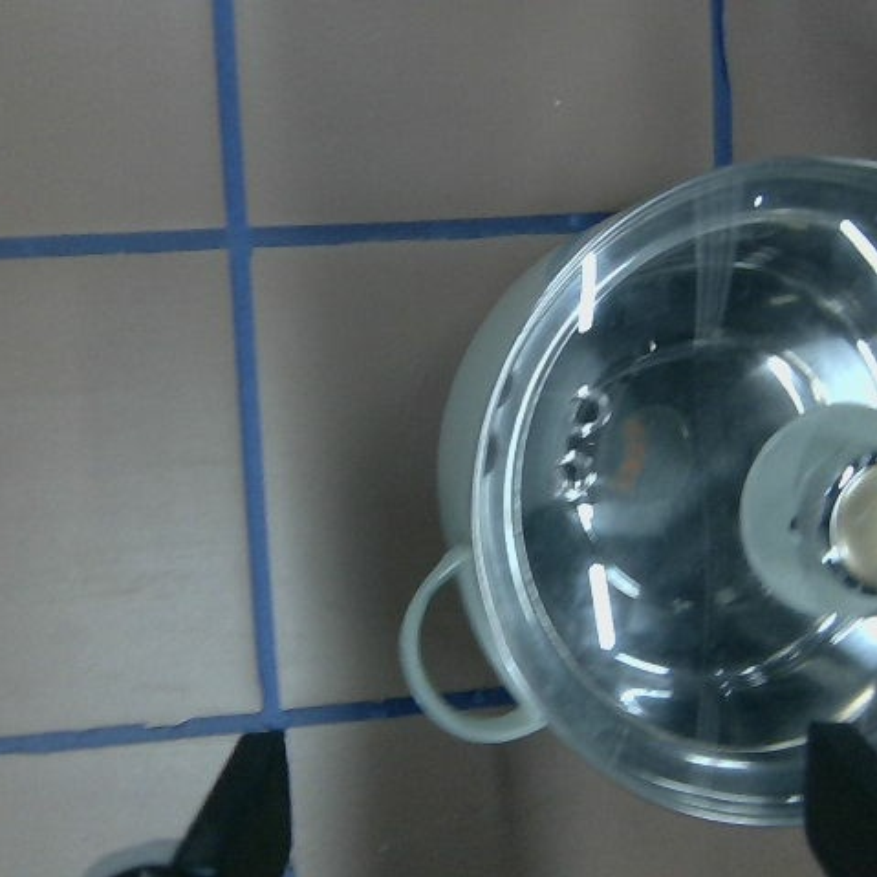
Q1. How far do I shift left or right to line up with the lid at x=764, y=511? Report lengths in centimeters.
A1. right: 10.0 centimeters

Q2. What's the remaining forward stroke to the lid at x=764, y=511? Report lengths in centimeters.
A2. 17.1 centimeters

